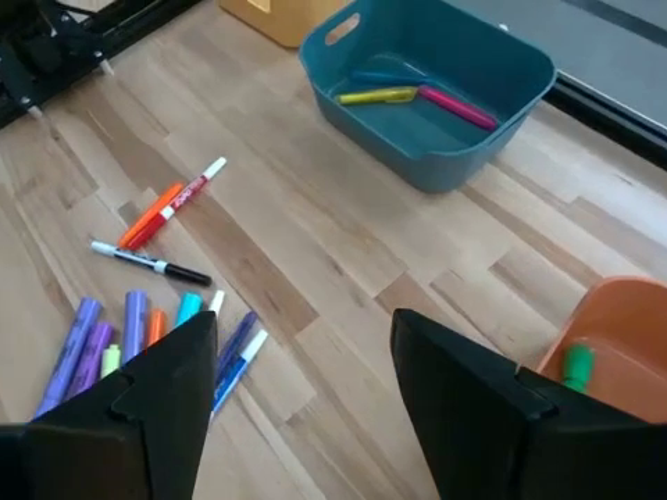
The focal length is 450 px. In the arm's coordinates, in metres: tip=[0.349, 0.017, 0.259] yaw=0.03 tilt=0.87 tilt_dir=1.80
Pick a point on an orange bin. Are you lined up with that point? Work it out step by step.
Orange bin: pixel (637, 320)
Where the gripper would land if lowered straight down: (364, 437)
Offset right in the image ~ 0.196 m
Offset up in the image ~ 0.068 m
Image right, in the arm's axes = (cos(yaw), sin(yaw)) = (cos(0.03), sin(0.03)) = (1.000, 0.030)
Image up, in the arm's axes = (-sin(yaw), cos(yaw)) = (-0.030, 1.000)
Move = offset right * image right + offset up * image up = 0.196 * (1.000, 0.030) + 0.068 * (-0.030, 1.000) = (0.194, 0.074) m
New position = tip + move = (0.349, 0.017) + (0.194, 0.074) = (0.543, 0.091) m
Distance to move = sqrt(0.194**2 + 0.074**2) = 0.208 m
Lined up (within 0.02 m)? 0.208 >= 0.02, so no
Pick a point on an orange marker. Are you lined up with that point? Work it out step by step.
Orange marker: pixel (164, 200)
Where the gripper would land if lowered straight down: (364, 437)
Offset right in the image ~ -0.179 m
Offset up in the image ~ 0.230 m
Image right, in the arm's axes = (cos(yaw), sin(yaw)) = (cos(0.03), sin(0.03)) = (1.000, 0.030)
Image up, in the arm's axes = (-sin(yaw), cos(yaw)) = (-0.030, 1.000)
Move = offset right * image right + offset up * image up = -0.179 * (1.000, 0.030) + 0.230 * (-0.030, 1.000) = (-0.186, 0.225) m
New position = tip + move = (0.349, 0.017) + (-0.186, 0.225) = (0.163, 0.242) m
Distance to move = sqrt((-0.186)**2 + 0.225**2) = 0.292 m
Lined up (within 0.02 m)? 0.292 >= 0.02, so no
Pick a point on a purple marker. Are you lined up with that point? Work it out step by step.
Purple marker: pixel (89, 306)
Where the gripper would land if lowered straight down: (364, 437)
Offset right in the image ~ -0.240 m
Offset up in the image ~ 0.116 m
Image right, in the arm's axes = (cos(yaw), sin(yaw)) = (cos(0.03), sin(0.03)) = (1.000, 0.030)
Image up, in the arm's axes = (-sin(yaw), cos(yaw)) = (-0.030, 1.000)
Move = offset right * image right + offset up * image up = -0.240 * (1.000, 0.030) + 0.116 * (-0.030, 1.000) = (-0.243, 0.109) m
New position = tip + move = (0.349, 0.017) + (-0.243, 0.109) = (0.106, 0.126) m
Distance to move = sqrt((-0.243)**2 + 0.109**2) = 0.266 m
Lined up (within 0.02 m)? 0.266 >= 0.02, so no
